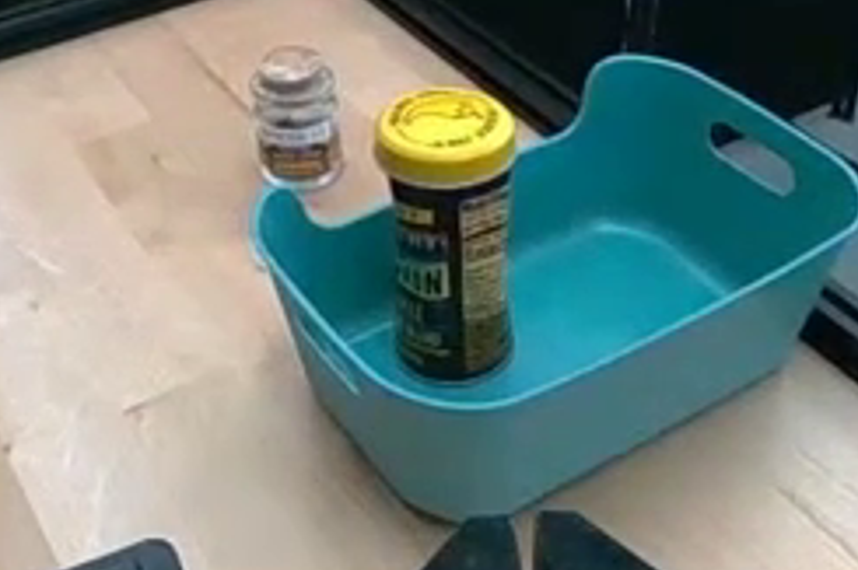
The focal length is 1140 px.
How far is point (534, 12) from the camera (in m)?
1.63
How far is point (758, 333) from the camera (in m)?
0.41
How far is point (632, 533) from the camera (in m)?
0.40
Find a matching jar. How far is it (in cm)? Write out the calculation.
Position in the image: (446, 236)
Edge pixels: (393, 234), (509, 234)
Apparent size = 509 - 393 = 116 px
Actual size ≈ 4.1 cm
Depth = focal length · actual size / apparent size = 1140 · 4.1 / 116 = 40.3 cm
